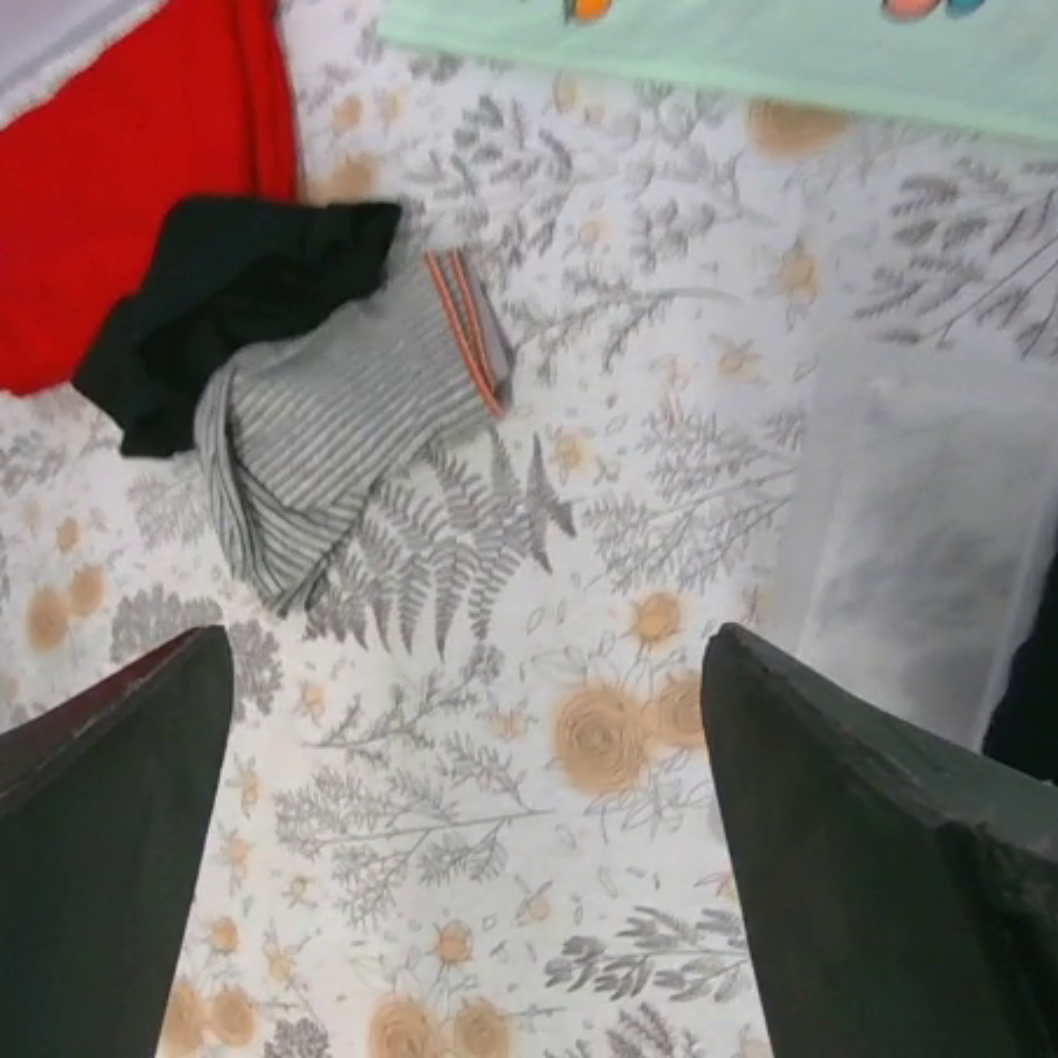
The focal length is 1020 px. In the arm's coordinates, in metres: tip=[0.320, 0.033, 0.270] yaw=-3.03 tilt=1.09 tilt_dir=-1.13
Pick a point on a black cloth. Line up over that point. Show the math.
Black cloth: at (263, 263)
Where the gripper would land: (844, 632)
Gap right in the image ≈ -0.232 m
Gap up in the image ≈ 0.166 m
Image right, in the arm's axes = (cos(yaw), sin(yaw)) = (cos(-3.03), sin(-3.03)) = (-0.994, -0.111)
Image up, in the arm's axes = (-sin(yaw), cos(yaw)) = (0.111, -0.994)
Move = gap right × image right + gap up × image up = -0.232 × (-0.994, -0.111) + 0.166 × (0.111, -0.994) = (0.249, -0.139) m
New position = tip + move = (0.320, 0.033) + (0.249, -0.139) = (0.569, -0.106) m
Length of the move = √(0.249² + (-0.139)²) = 0.285 m
Lined up already (within 0.02 m)? 0.285 ≥ 0.02, so no
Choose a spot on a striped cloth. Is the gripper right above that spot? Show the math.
Striped cloth: at (338, 401)
Where the gripper would land: (844, 632)
Gap right in the image ≈ -0.214 m
Gap up in the image ≈ 0.107 m
Image right, in the arm's axes = (cos(yaw), sin(yaw)) = (cos(-3.03), sin(-3.03)) = (-0.994, -0.111)
Image up, in the arm's axes = (-sin(yaw), cos(yaw)) = (0.111, -0.994)
Move = gap right × image right + gap up × image up = -0.214 × (-0.994, -0.111) + 0.107 × (0.111, -0.994) = (0.225, -0.083) m
New position = tip + move = (0.320, 0.033) + (0.225, -0.083) = (0.545, -0.050) m
Length of the move = √(0.225² + (-0.083)²) = 0.240 m
Lined up (within 0.02 m)? 0.240 ≥ 0.02, so no
